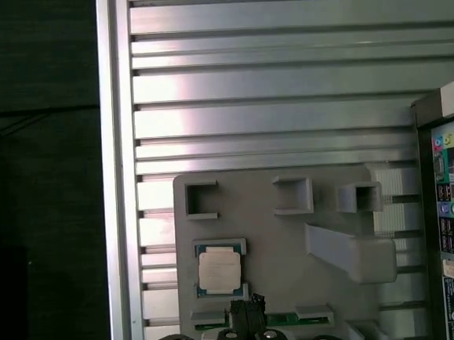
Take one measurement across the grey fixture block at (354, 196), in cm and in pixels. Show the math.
True size: about 4.3 cm
Edge pixels: (337, 198), (381, 195)
Apparent size = sqrt((381 - 337)^2 + (198 - 195)^2) = 44 px
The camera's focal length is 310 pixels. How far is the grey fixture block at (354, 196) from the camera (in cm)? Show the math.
Distance from the camera = focal length * true size / apparent size = 310 * 4.3 / 44 = 30.3 cm
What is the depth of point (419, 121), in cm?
32.7
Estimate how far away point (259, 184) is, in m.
0.340
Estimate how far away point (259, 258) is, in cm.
33.7
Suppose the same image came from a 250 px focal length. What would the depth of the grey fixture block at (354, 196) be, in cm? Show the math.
Distance from the camera = focal length * true size / apparent size = 250 * 4.3 / 44 = 24.4 cm
